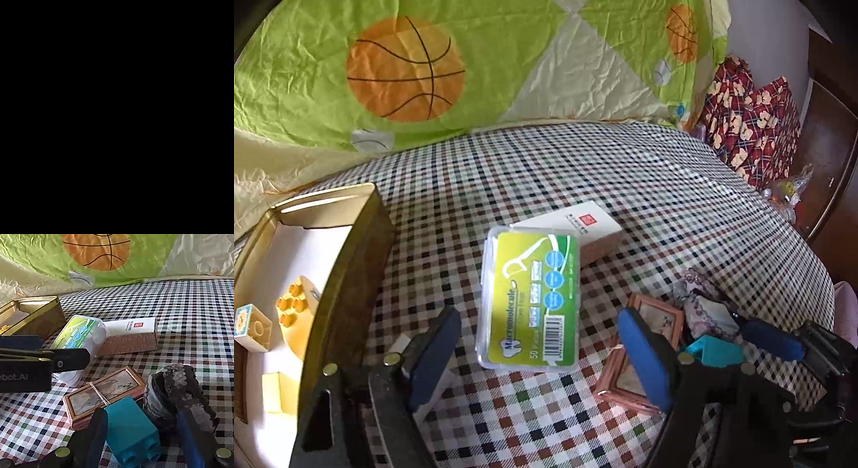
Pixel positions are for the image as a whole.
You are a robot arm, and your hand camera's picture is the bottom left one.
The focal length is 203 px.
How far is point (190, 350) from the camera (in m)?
0.228
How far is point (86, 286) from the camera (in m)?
0.481
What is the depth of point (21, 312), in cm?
40.9
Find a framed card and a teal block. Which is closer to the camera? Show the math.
Framed card: at (103, 395), depth ≈ 16.7 cm
Teal block: at (131, 431), depth ≈ 11.9 cm
Depths: 11.9 < 16.7
Closer to the camera: teal block
